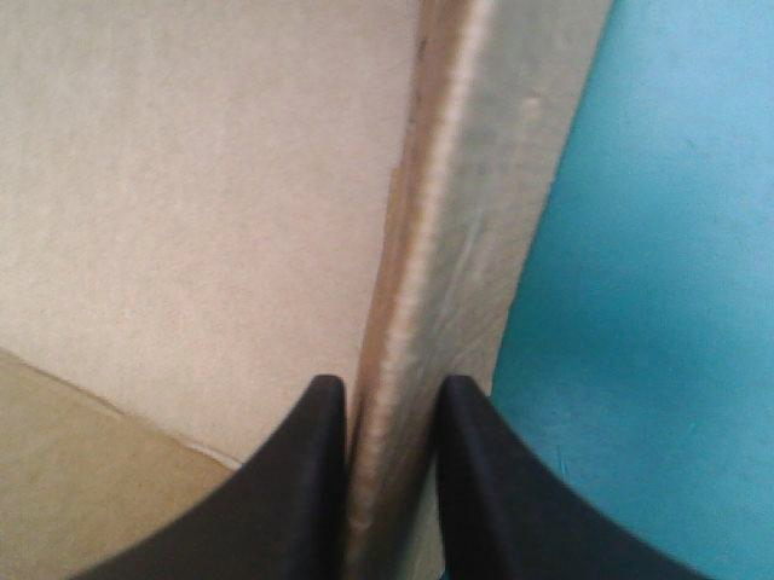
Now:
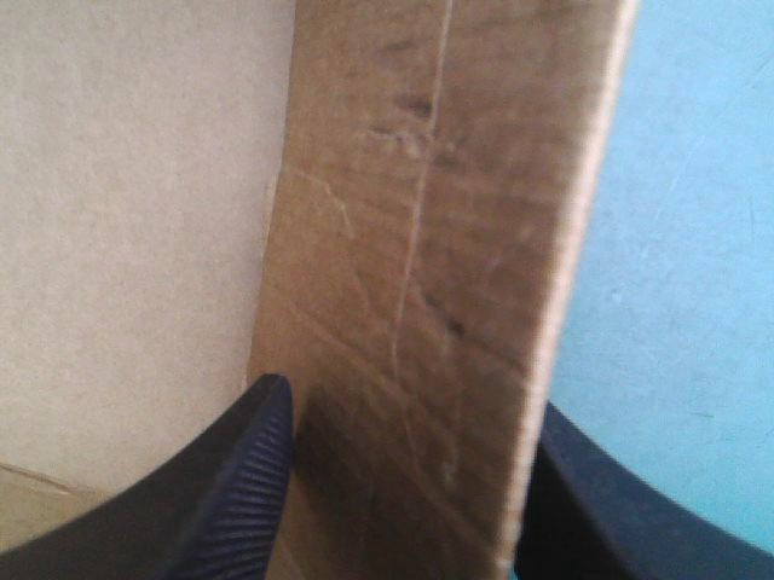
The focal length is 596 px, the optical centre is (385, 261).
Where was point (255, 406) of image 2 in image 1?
on the gripper
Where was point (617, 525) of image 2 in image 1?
on the gripper
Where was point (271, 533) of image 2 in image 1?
on the gripper
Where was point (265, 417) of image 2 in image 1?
on the gripper
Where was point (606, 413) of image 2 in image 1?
out of view
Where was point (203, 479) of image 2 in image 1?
on the gripper
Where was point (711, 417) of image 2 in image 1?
out of view
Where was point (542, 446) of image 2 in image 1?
on the gripper
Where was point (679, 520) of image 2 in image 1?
on the gripper
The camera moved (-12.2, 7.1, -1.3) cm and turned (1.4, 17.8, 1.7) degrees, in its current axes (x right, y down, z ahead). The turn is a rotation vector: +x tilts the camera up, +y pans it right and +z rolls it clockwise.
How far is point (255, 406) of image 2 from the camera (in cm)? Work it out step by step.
Match in image 1: it moves with the camera, so can't triangulate
Estimated depth ≈ 10.1 cm
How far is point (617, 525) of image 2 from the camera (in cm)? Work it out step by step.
Match in image 1: it moves with the camera, so can't triangulate
Estimated depth ≈ 7.1 cm
